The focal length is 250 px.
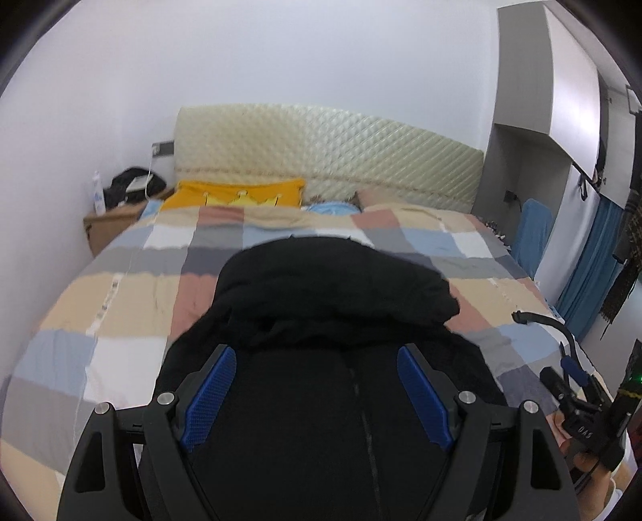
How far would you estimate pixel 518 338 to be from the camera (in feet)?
1.670

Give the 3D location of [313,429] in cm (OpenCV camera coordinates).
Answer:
(-0.3, 18.6, 26.4)

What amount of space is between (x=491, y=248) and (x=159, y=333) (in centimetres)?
127.7

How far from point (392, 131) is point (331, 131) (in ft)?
1.023

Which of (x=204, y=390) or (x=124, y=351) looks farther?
(x=124, y=351)

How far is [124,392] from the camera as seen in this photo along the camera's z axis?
281mm

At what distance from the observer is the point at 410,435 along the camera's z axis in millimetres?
258

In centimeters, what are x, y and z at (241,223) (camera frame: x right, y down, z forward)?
(-26.7, -20.0, 83.7)

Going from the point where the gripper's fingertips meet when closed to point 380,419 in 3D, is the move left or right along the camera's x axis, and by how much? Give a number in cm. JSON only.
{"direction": "right", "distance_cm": 8.4}

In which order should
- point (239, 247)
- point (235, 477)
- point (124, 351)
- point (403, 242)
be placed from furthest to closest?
point (403, 242) → point (239, 247) → point (124, 351) → point (235, 477)

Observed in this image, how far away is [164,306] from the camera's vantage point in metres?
0.470

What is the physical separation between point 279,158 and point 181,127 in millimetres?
549

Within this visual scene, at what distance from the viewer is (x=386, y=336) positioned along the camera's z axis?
0.403m

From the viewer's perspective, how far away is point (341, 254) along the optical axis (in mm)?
416

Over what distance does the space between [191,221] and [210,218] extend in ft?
0.242

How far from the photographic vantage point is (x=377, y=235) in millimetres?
894

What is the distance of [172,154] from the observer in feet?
3.529

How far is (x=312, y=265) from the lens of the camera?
39.1 centimetres

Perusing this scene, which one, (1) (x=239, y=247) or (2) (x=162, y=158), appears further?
(2) (x=162, y=158)

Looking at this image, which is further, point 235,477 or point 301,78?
point 301,78

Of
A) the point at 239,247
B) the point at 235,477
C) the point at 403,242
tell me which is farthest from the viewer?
the point at 403,242

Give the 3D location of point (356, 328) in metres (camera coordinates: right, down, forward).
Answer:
(0.064, 0.078, 0.386)

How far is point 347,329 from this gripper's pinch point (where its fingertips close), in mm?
260

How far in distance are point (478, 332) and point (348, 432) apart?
0.461 metres

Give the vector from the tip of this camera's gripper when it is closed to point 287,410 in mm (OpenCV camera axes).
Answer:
(-37, 135, 154)

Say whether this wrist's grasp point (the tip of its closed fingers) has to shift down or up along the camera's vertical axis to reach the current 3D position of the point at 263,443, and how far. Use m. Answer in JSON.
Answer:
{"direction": "down", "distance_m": 0.159}

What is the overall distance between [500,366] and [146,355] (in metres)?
0.735
